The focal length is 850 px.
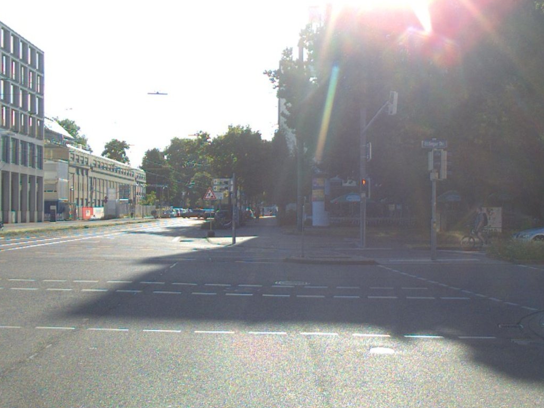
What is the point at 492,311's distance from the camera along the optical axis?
46.1 ft

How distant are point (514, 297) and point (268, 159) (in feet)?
204

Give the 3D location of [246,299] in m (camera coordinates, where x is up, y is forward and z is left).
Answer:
(-1.65, 15.51, 0.47)

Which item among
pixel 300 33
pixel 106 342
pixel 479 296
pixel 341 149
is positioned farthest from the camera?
pixel 300 33

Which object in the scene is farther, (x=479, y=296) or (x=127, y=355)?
(x=479, y=296)

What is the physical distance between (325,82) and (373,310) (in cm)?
3728

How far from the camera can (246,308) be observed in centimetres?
1412

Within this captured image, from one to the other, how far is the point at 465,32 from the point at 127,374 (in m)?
36.6

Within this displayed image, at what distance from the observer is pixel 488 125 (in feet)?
139

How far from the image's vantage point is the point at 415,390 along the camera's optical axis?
25.5 feet

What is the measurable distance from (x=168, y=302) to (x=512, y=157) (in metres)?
32.3

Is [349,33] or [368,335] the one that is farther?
[349,33]

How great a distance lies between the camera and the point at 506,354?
9.93m

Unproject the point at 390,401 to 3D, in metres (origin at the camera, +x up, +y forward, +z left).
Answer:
(-1.61, 7.24, -1.01)

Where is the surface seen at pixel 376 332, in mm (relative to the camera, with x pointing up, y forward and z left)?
(-1648, 11449, -1410)

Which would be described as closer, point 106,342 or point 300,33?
point 106,342

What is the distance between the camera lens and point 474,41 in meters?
47.4

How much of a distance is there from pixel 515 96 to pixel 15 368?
3701cm

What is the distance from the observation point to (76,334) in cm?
1090

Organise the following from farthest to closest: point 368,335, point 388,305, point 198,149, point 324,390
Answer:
point 198,149, point 388,305, point 368,335, point 324,390

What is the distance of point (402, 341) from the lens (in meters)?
10.8

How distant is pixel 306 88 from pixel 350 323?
3698 centimetres

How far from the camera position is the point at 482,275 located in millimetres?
20402
